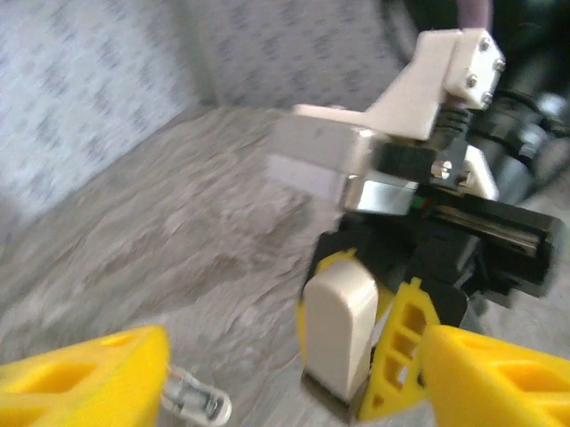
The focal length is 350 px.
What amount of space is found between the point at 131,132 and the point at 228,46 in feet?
0.915

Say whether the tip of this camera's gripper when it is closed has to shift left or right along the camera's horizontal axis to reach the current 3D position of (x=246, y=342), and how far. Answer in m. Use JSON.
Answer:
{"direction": "left", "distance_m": 0.043}

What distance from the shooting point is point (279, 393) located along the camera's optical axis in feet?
0.956

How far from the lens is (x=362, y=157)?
95mm

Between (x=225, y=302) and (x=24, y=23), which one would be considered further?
(x=24, y=23)

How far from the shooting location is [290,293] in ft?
1.207

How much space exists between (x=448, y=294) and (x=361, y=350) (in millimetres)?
38

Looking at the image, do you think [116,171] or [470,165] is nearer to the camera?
[470,165]

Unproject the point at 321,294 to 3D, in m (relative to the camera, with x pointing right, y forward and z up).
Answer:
(0.012, 0.127, -0.029)

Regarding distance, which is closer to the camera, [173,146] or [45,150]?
[45,150]

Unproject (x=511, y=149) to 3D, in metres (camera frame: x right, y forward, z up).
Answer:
(0.098, 0.152, 0.029)

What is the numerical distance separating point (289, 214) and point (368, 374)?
1.088 feet

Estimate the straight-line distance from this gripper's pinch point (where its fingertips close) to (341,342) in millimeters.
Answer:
42

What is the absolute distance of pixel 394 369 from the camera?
0.138 m

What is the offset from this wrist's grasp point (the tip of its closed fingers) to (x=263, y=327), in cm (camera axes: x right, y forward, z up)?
(-2.7, 24.9, -7.6)

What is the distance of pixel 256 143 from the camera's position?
0.625 metres

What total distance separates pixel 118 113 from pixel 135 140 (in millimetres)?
65

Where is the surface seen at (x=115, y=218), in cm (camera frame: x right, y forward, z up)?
(-26.1, 52.1, -0.7)

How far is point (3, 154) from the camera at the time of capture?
50.7 centimetres

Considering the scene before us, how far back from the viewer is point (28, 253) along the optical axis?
1.607 ft

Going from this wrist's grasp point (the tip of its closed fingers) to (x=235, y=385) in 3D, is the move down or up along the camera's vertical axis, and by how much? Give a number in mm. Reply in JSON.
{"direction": "down", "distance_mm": 115}

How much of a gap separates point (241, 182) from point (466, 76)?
0.464 m

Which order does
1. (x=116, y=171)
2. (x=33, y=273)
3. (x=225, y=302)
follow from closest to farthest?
1. (x=225, y=302)
2. (x=33, y=273)
3. (x=116, y=171)

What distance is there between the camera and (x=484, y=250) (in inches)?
5.37

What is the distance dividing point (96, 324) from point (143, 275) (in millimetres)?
72

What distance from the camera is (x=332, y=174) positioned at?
0.099 meters

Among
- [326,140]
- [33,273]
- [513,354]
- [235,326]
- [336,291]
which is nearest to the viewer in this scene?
[513,354]
